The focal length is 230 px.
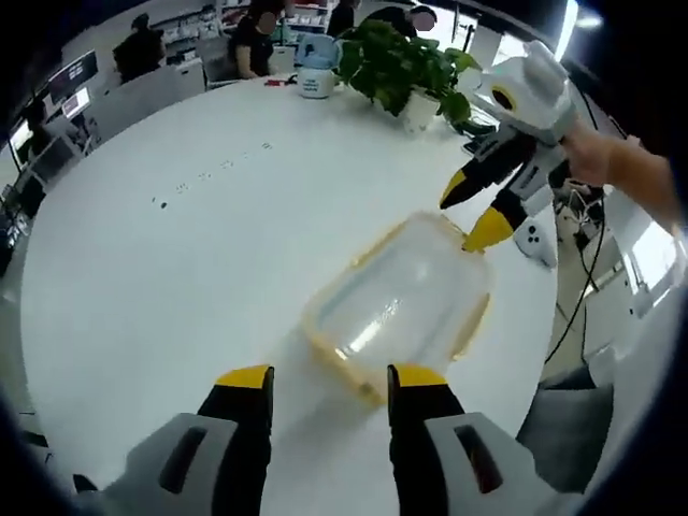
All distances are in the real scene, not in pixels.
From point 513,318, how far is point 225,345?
0.365 meters

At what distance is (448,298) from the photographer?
0.252 m

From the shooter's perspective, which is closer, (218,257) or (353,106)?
(218,257)

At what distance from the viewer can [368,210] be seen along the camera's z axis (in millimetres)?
307

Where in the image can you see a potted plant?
(414, 70)

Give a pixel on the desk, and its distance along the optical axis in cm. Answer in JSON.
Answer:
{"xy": [161, 269], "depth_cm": 21.0}

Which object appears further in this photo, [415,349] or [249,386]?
[415,349]

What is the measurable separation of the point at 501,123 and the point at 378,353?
10.83 inches

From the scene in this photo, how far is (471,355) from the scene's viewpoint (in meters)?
0.216

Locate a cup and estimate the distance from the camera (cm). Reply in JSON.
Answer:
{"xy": [316, 79], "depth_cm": 49.6}

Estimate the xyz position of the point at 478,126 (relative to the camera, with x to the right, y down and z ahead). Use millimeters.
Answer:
(476, -462, 572)

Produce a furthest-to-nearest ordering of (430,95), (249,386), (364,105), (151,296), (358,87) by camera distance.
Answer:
(364,105) > (358,87) > (430,95) > (151,296) > (249,386)

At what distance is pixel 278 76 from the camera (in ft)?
2.293

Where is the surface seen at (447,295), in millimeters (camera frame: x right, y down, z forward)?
(131, 41, 254)

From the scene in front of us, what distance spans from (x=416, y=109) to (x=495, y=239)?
44.1cm

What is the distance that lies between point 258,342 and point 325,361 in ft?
0.212

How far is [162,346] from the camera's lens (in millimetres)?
167

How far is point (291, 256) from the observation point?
24.9 centimetres

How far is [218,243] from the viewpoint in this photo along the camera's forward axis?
0.242 meters

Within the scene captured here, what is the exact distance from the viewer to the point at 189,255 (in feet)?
0.745
